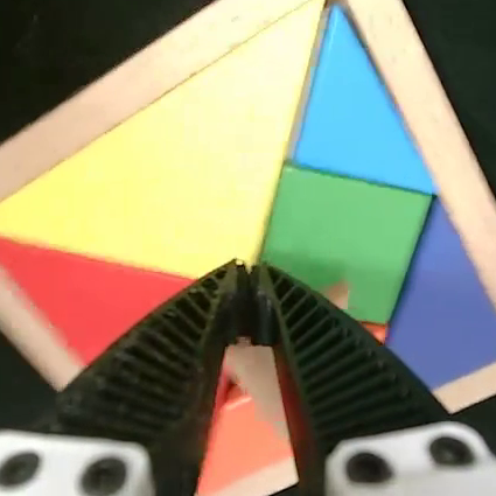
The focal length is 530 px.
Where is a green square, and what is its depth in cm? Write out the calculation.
Position in the image: (336, 228)
Edge pixels: (268, 224), (409, 261)
Size in the image = √((409 − 268)² + (261 − 224)²) = 146 px
Actual size ≈ 3.5 cm
Distance from the camera = focal length × actual size ÷ size in the image = 530 × 3.5 ÷ 146 = 12.7 cm
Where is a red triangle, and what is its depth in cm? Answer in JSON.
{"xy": [93, 300], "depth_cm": 13.6}
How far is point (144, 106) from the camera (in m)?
0.120
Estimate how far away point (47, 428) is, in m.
0.081
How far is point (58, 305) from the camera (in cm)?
13.6
